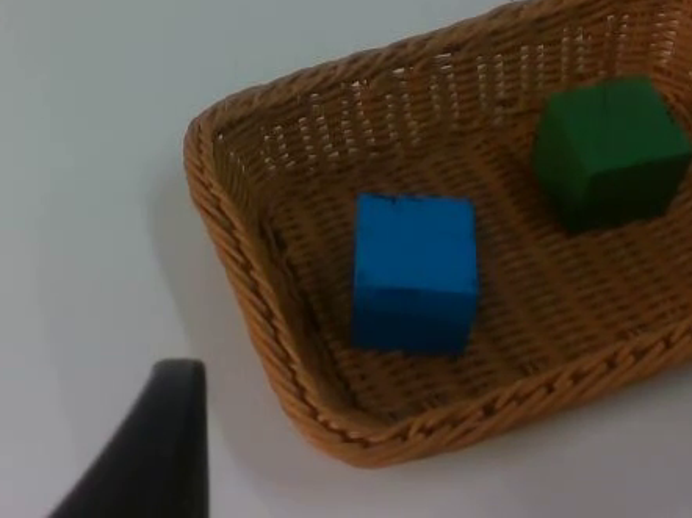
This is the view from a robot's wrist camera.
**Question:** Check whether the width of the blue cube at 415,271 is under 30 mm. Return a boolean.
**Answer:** False

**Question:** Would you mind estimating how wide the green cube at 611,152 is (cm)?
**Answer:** 7.1 cm.

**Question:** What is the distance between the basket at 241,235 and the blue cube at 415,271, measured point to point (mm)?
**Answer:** 74 mm.

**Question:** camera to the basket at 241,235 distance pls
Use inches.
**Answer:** 16.1 in.

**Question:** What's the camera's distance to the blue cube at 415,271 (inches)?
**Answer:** 15.4 in.

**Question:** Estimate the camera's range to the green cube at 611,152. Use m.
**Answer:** 0.426 m.

